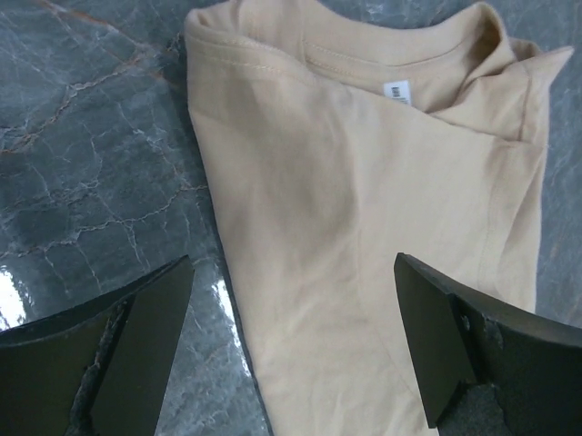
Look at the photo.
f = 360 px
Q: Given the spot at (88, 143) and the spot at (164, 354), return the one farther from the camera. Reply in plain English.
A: The spot at (88, 143), it's more distant.
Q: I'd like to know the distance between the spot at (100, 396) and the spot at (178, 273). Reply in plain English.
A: I get 5.6 cm.
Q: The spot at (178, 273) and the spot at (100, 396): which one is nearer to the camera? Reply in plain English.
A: The spot at (100, 396), I think.
